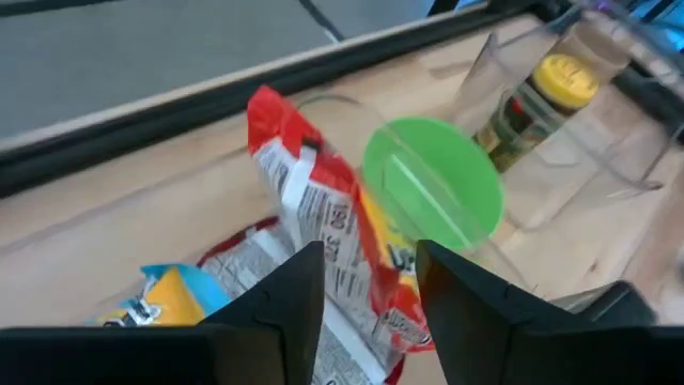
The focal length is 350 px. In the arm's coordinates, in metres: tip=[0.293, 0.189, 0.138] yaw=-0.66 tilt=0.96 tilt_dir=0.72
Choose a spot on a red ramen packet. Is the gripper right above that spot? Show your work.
Red ramen packet: pixel (310, 176)
Going straight down, the gripper lands at: (302, 344)
Offset right in the image: about -0.020 m (measured parallel to the ground, though from here the point appears right of the landing spot)
Offset up in the image: about 0.044 m
Image right, in the arm's axes = (cos(yaw), sin(yaw)) = (cos(-0.66), sin(-0.66)) = (0.790, -0.613)
Image up, in the arm's axes = (-sin(yaw), cos(yaw)) = (0.613, 0.790)
Move = offset right * image right + offset up * image up = -0.020 * (0.790, -0.613) + 0.044 * (0.613, 0.790) = (0.011, 0.047) m
New position = tip + move = (0.293, 0.189) + (0.011, 0.047) = (0.304, 0.236) m
Length of the move = sqrt(0.011^2 + 0.047^2) = 0.048 m
Lined up (within 0.02 m)? 0.048 >= 0.02, so no
